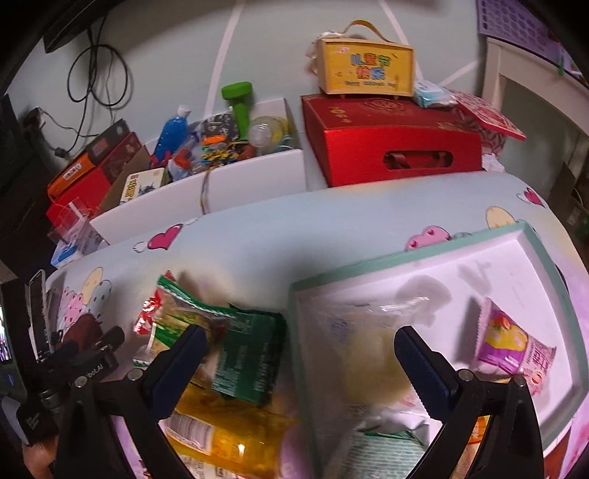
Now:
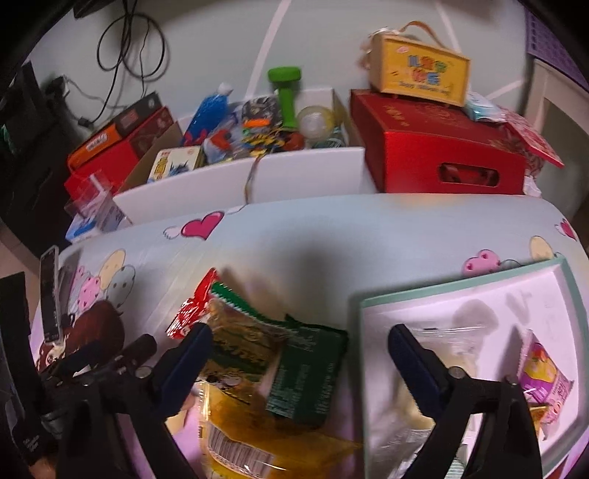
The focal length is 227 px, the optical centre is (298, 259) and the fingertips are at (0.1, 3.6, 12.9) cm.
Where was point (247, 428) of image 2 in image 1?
[197, 405]
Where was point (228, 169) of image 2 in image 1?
[184, 185]
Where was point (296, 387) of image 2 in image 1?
[236, 366]
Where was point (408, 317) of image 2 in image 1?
[346, 297]
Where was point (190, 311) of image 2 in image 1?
[151, 309]
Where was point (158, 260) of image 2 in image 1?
[129, 272]
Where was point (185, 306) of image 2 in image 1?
[147, 305]
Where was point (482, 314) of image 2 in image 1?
[430, 288]
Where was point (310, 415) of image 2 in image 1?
[250, 392]
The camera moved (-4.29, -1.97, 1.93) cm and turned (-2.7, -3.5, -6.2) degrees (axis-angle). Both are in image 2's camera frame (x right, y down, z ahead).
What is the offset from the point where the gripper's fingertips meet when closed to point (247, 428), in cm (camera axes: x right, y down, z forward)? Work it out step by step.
Same point in image 1: (197, 405)
Lens distortion: too large to triangulate
Depth by eye ≈ 11.5 cm
Right of the camera ≈ -3.3 cm
Down from the camera ≈ 11.0 cm
From the fingertips = (right, down, depth) - fingertips = (-3.3, 11.0, 11.5) - (0.1, 3.6, 12.9) = (-3.4, 7.4, -1.4) cm
Between the fingers? no
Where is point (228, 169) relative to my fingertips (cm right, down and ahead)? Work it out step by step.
Same point in image 1: (184, 185)
Lens distortion: too large to triangulate
Depth by eye ≈ 26.6 cm
Right of the camera ≈ -9.1 cm
Down from the camera ≈ -11.6 cm
From the fingertips = (right, down, depth) - fingertips = (-9.1, -11.6, 26.6) - (0.1, 3.6, 12.9) = (-9.2, -15.2, 13.7) cm
Between the fingers? no
